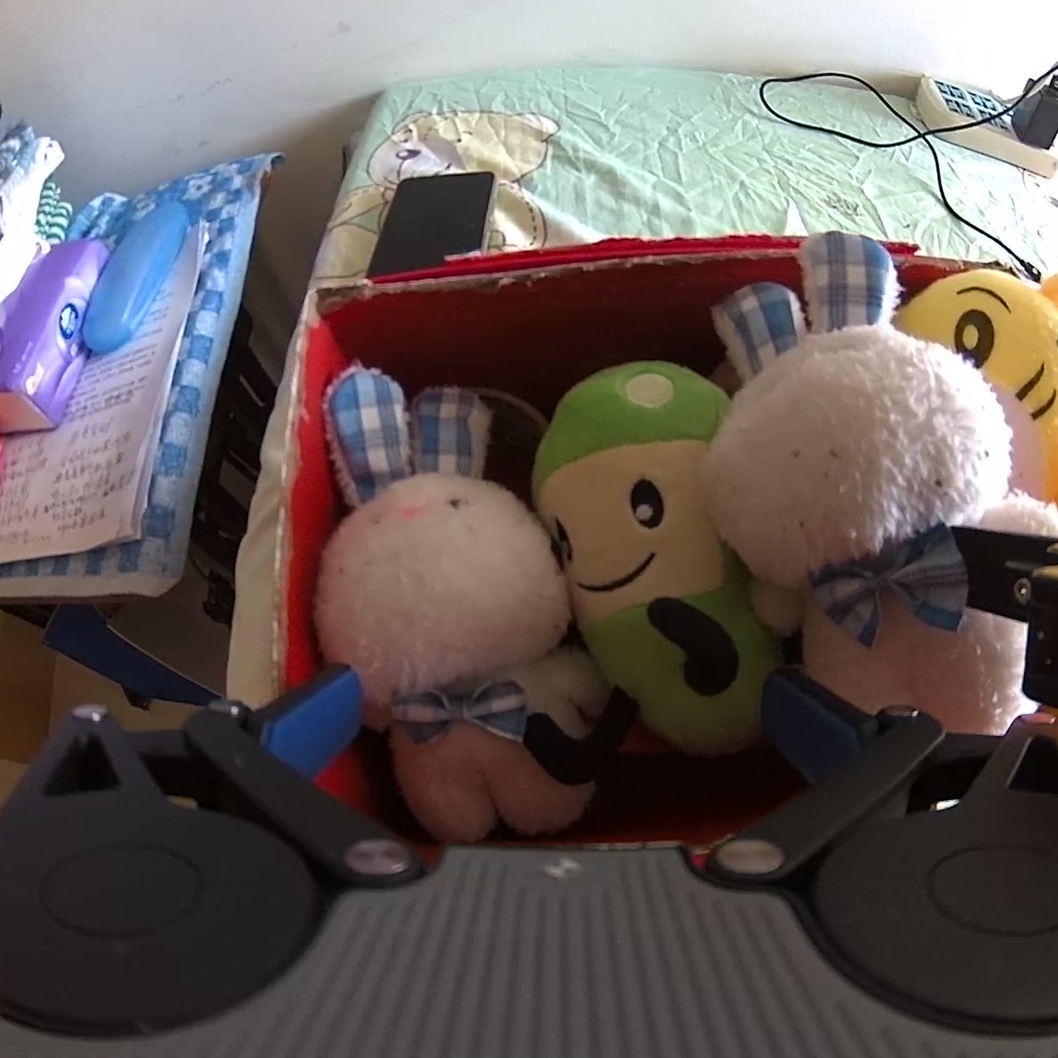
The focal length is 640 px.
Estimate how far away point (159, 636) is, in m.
0.70
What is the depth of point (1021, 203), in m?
0.42
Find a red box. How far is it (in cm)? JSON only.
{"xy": [530, 322], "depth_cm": 22.3}
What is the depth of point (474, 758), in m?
0.18
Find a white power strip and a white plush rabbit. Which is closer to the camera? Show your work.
White power strip: at (941, 103), depth ≈ 43.9 cm
White plush rabbit: at (441, 591), depth ≈ 16.1 cm
Compare the depths: 16.1 < 43.9
Closer to the camera: white plush rabbit
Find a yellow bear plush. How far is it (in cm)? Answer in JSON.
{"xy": [1026, 337], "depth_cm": 16.2}
